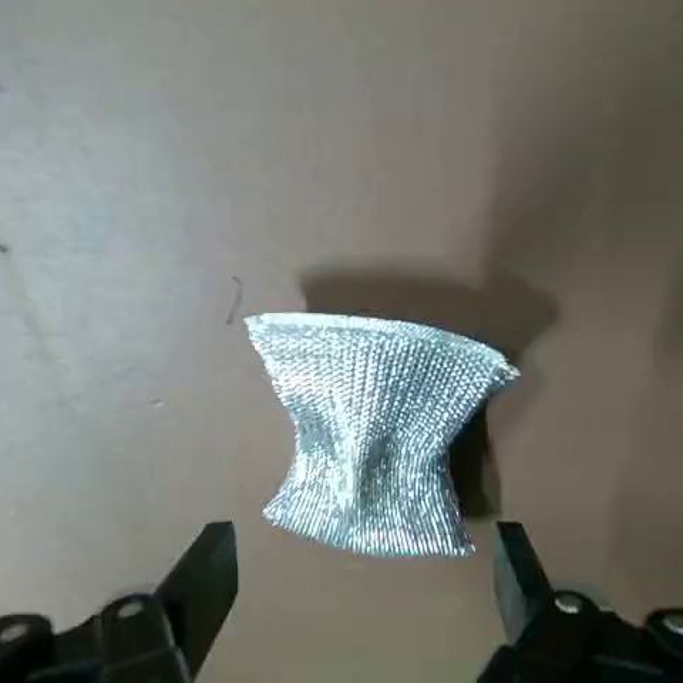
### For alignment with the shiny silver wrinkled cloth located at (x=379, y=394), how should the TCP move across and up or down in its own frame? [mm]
Right 2 millimetres; up 33 millimetres.

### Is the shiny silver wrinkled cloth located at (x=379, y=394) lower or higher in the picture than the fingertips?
Higher.

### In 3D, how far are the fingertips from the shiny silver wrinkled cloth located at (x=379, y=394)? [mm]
Approx. 50 millimetres.

